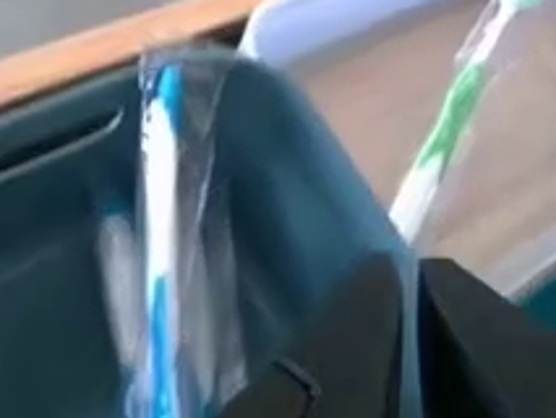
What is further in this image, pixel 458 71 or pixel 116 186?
pixel 458 71

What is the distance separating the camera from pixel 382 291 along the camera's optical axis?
94 millimetres

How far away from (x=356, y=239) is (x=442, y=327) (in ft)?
0.576

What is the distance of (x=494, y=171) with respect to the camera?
36.7 cm

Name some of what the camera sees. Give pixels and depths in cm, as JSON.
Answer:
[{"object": "blue-handled toothbrush", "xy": [163, 218], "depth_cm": 23.9}]

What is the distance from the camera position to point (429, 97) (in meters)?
0.362

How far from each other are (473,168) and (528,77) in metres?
0.060

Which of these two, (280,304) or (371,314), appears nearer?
(371,314)

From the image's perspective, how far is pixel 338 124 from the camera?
1.141ft

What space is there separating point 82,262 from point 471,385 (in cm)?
23.3

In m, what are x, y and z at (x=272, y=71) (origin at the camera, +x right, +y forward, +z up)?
(-0.001, 0.257, 0.042)

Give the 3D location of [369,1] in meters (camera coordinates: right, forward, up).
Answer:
(0.036, 0.324, 0.081)

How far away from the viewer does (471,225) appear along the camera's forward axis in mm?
354

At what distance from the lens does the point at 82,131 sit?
0.831ft

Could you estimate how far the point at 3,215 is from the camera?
0.867 feet

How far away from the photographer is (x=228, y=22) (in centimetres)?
34.5

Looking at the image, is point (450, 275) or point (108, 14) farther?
point (108, 14)

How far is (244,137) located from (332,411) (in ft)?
0.702
